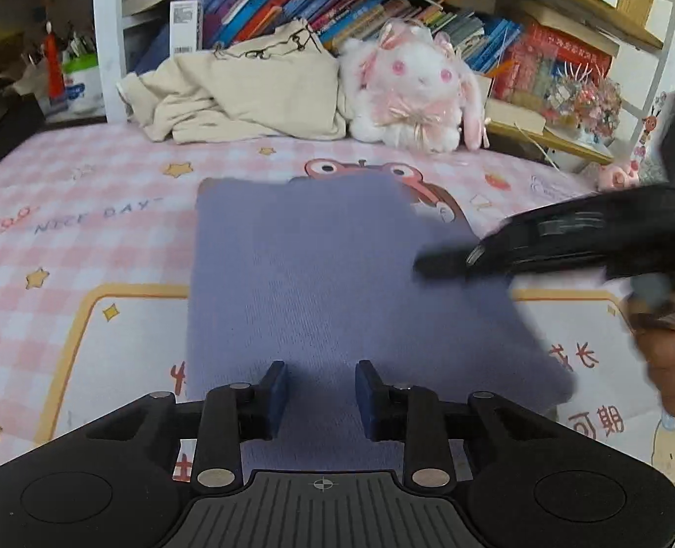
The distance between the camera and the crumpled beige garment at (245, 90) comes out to 438mm.
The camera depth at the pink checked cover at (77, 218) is 297mm.
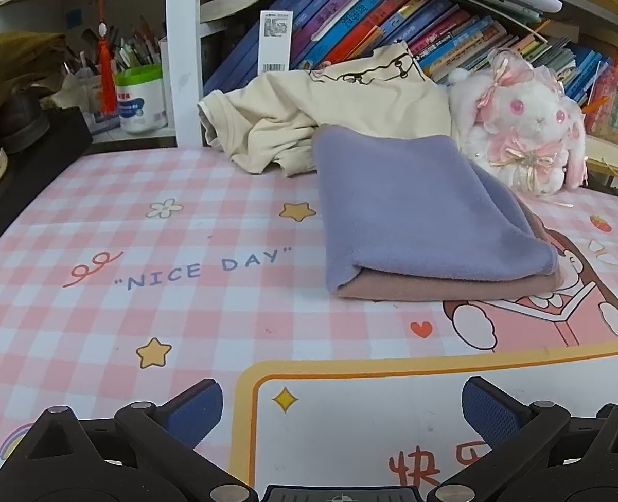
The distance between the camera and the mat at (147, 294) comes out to 284mm.
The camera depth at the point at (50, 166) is 441mm.
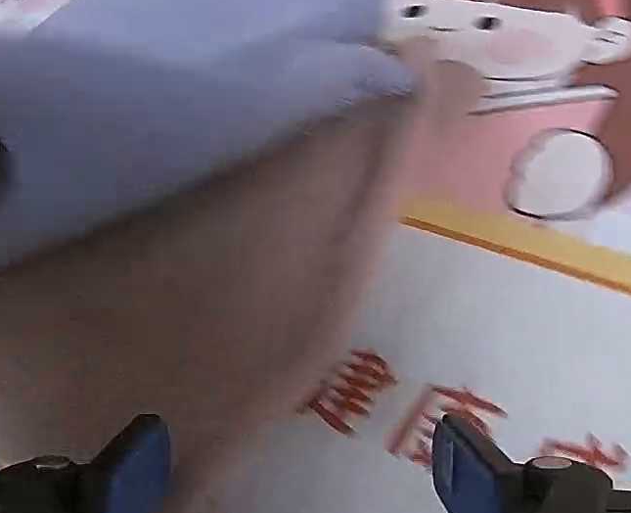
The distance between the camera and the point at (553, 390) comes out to 194mm.
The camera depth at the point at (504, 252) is 228mm.
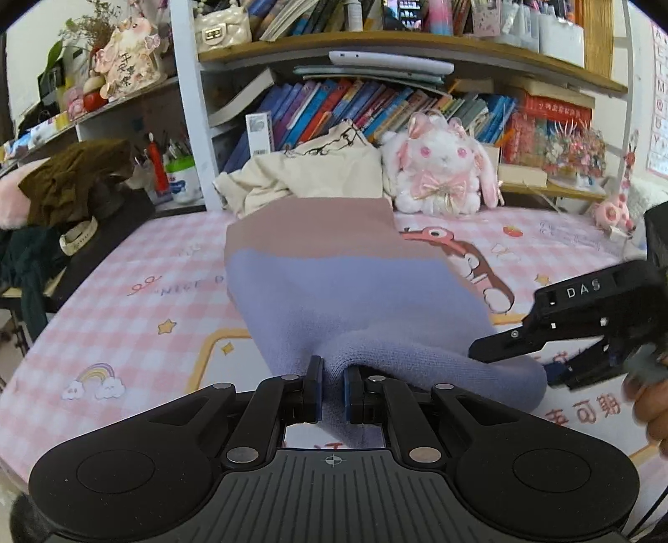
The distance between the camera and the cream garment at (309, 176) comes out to 532mm.
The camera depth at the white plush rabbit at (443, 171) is 464mm.
